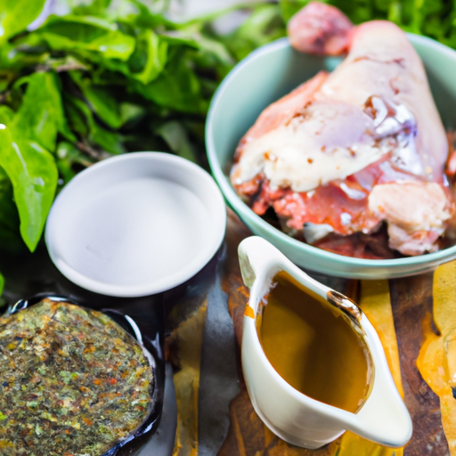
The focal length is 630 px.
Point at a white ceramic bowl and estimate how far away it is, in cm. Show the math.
Position in the image: (136, 223)
Endpoints: (47, 247), (223, 202)
Size in the image = √((223 − 47)² + (247 − 202)²) = 182 px
Physical size ≈ 9.2 cm
Distance from the camera = focal length × physical size / size in the image = 630 × 9.2 / 182 = 31.8 cm
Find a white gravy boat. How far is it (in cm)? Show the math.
Position in the image: (296, 403)
Endpoints: (239, 247), (392, 446)
Size in the image = √((392 − 239)² + (446 − 247)²) = 251 px
Physical size ≈ 9.7 cm
Distance from the camera = focal length × physical size / size in the image = 630 × 9.7 / 251 = 24.3 cm
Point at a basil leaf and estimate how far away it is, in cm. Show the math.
Position in the image: (87, 36)
Endpoints: (41, 28), (134, 45)
Size in the image = √((134 − 41)² + (45 − 28)²) = 95 px
Physical size ≈ 5.3 cm
Distance from the camera = focal length × physical size / size in the image = 630 × 5.3 / 95 = 35.1 cm
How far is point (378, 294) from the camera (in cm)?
30.6
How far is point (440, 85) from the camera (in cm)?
35.3
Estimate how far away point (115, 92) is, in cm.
38.0
